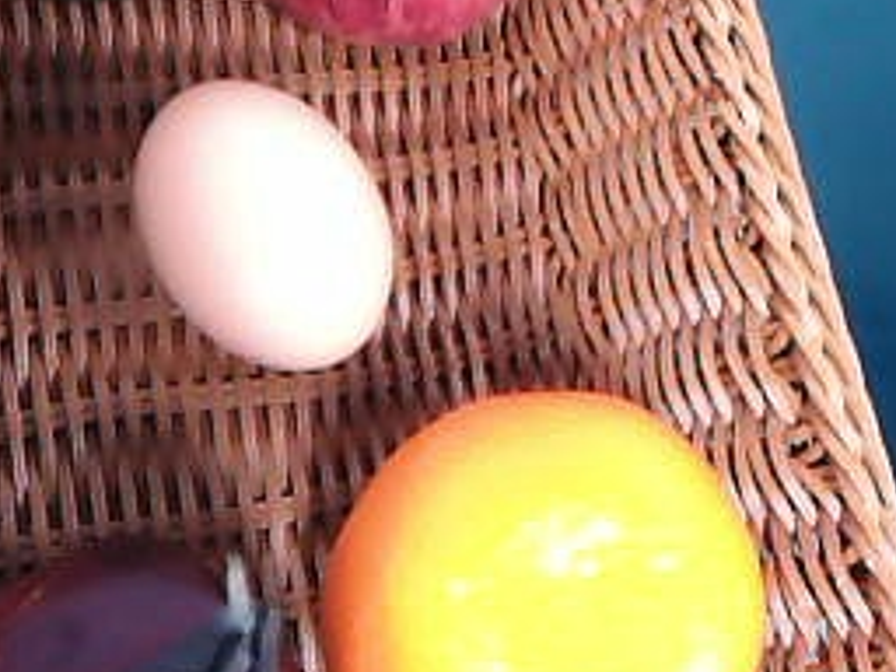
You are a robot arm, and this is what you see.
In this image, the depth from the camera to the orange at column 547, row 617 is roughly 10 inches.
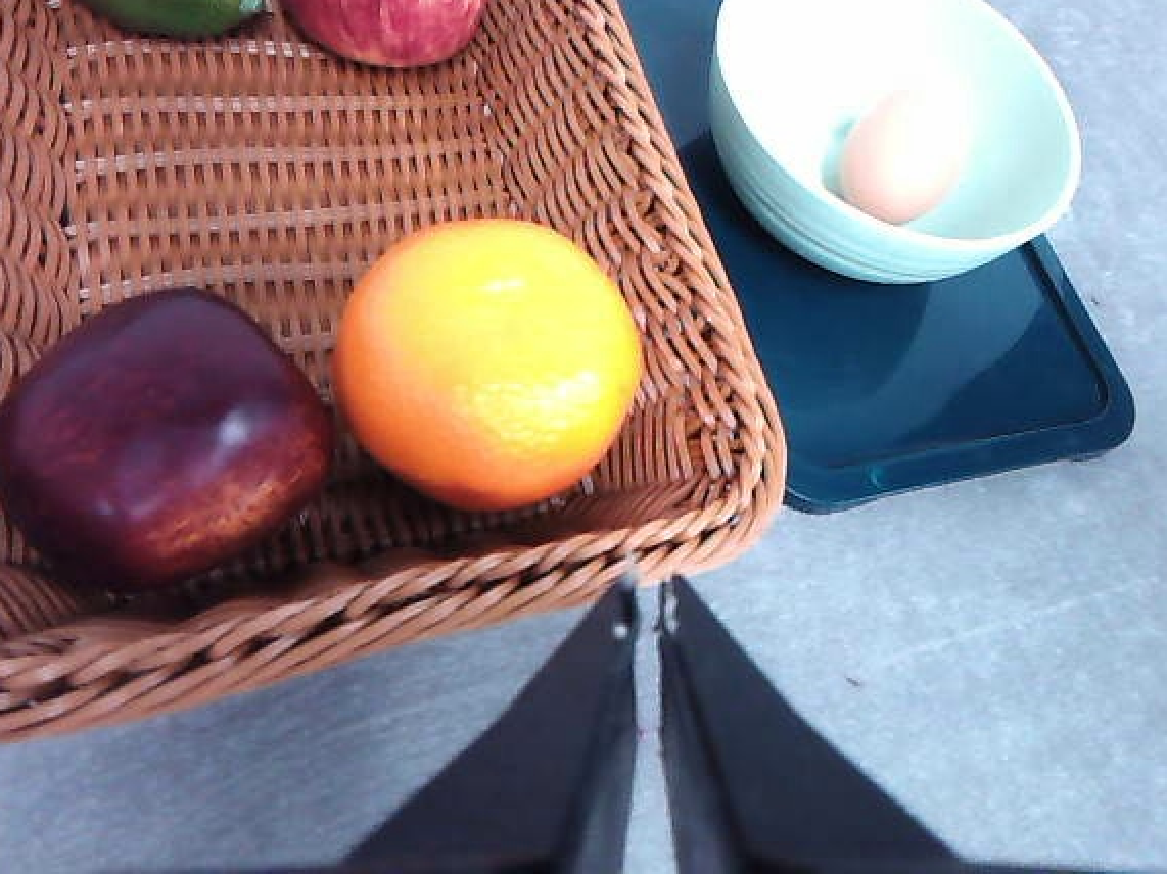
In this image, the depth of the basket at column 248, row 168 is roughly 11 inches.
